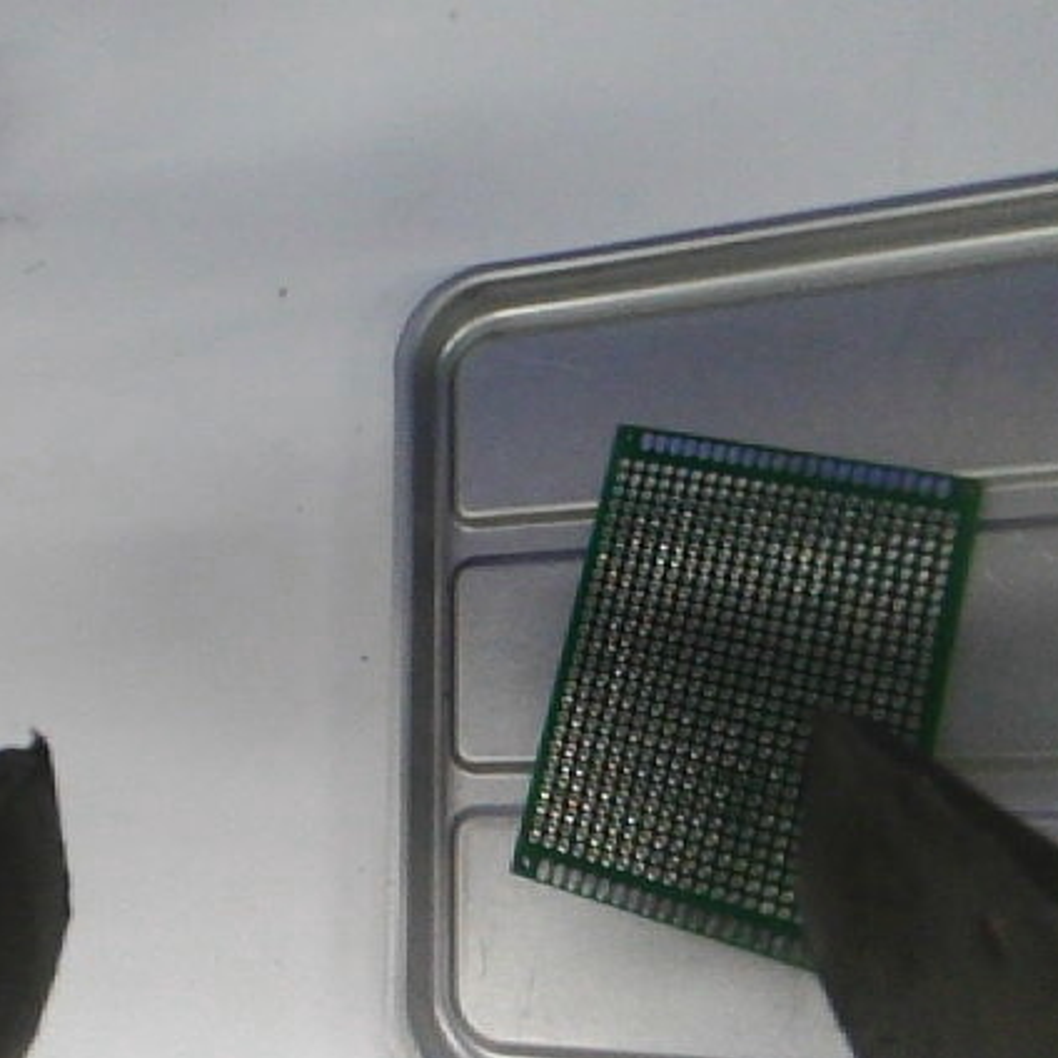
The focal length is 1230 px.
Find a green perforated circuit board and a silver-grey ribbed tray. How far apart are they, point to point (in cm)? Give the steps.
Green perforated circuit board: at (752, 689), depth ~ 20.3 cm
Silver-grey ribbed tray: at (440, 417), depth ~ 23.6 cm
Offset across the image ~ 6.9 cm
Depth offset = 23.6 - 20.3 = 3.3 cm
Total distance = sqrt(offset across the image**2 + depth offset**2) = sqrt(6.9**2 + 3.3**2) = 7.6 cm
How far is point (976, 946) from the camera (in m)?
0.084
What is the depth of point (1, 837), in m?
0.100
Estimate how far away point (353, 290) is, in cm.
25.5
